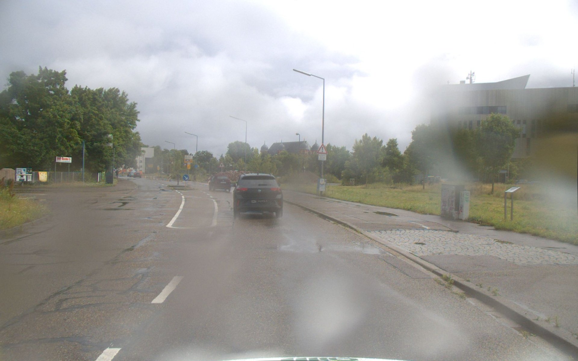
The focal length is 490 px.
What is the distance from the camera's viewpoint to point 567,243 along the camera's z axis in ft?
35.7

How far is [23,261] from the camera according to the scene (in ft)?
28.2

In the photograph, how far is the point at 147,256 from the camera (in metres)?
9.49

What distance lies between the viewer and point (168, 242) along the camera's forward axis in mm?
10887

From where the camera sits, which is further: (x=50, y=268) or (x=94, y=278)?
(x=50, y=268)

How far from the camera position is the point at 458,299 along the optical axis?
6.06 meters

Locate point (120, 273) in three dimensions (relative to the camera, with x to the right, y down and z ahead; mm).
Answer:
(-2723, 1434, 7657)

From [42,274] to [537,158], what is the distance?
230ft

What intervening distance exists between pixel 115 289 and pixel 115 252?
10.5 ft

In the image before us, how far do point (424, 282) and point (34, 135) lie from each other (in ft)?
131

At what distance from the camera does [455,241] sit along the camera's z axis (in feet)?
35.9

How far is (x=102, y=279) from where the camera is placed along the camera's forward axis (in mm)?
7315

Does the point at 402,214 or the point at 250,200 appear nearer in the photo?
the point at 250,200

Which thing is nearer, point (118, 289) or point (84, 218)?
point (118, 289)

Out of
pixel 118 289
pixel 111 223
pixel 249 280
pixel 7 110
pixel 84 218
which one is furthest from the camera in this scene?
pixel 7 110

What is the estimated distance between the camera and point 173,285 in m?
6.72

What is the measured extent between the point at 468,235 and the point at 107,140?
44.5m

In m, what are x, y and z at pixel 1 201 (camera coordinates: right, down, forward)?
(-12.27, 0.96, 20.41)

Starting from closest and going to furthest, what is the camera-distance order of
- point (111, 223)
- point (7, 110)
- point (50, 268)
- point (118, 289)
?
point (118, 289), point (50, 268), point (111, 223), point (7, 110)

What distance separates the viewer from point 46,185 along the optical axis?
138 ft

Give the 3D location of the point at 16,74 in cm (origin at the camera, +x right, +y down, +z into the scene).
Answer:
(-2362, -836, 4137)

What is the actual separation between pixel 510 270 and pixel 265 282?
12.1 feet

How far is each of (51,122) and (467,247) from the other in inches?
1606
